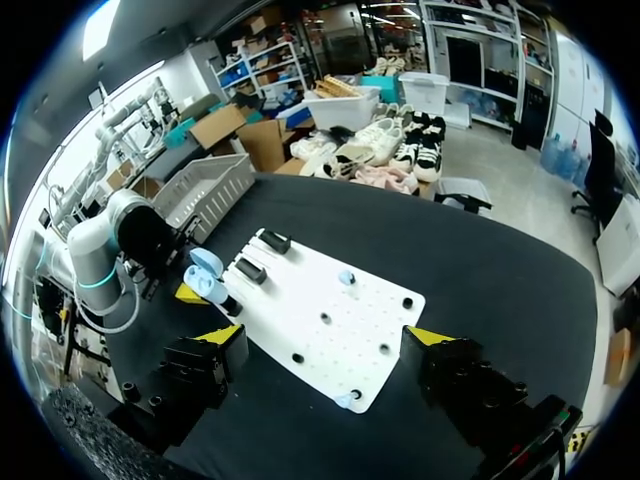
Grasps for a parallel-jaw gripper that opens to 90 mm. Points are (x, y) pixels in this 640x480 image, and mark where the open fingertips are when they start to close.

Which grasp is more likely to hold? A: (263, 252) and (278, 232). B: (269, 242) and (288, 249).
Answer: A

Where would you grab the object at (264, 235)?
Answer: [[270, 255], [286, 235]]

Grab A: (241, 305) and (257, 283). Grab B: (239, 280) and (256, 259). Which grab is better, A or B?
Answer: B

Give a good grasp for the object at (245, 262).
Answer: [[247, 285], [263, 264]]

